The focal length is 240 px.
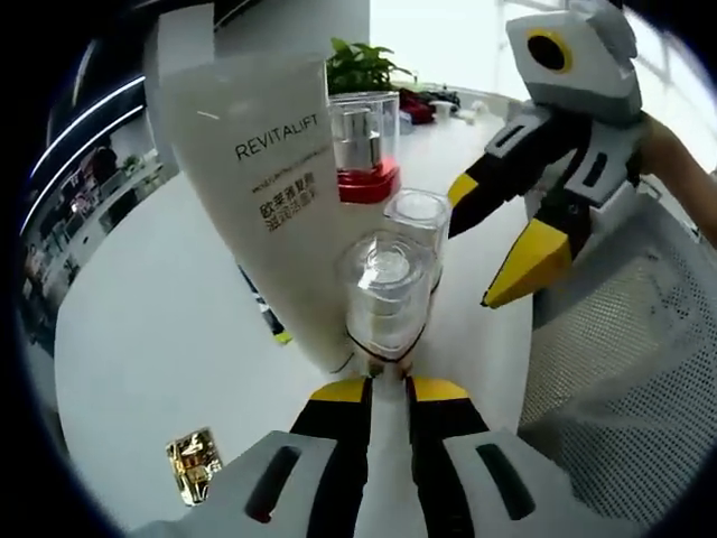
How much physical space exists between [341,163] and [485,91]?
2.175 meters

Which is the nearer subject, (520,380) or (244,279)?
(520,380)

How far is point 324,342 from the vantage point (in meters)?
0.109

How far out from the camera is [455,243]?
0.264m

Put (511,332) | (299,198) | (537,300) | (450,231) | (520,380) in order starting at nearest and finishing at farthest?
(299,198)
(450,231)
(520,380)
(511,332)
(537,300)

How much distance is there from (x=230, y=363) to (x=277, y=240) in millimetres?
169

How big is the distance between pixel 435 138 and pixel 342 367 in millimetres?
666

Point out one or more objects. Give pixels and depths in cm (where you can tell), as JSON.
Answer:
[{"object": "white mesh basket", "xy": [627, 336]}, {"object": "potted plant", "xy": [360, 61]}, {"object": "round white table", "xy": [146, 336]}, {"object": "white REVITALIFT tube", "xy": [264, 191], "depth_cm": 5.4}, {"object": "red-collared bottle", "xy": [364, 146], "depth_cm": 9.1}]

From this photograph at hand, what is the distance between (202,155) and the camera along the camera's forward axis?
36 mm

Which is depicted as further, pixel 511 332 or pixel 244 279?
pixel 244 279

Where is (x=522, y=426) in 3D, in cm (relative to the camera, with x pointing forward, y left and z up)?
(13.6, -11.0, -11.8)

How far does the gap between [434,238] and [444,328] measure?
0.404 feet

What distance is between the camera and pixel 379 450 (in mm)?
127

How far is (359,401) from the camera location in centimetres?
8.7

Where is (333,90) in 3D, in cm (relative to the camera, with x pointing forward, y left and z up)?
(61.9, 17.0, 64.0)

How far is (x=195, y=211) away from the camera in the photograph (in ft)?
1.179

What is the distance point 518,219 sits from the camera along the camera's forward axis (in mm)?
303

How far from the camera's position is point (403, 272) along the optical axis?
72mm
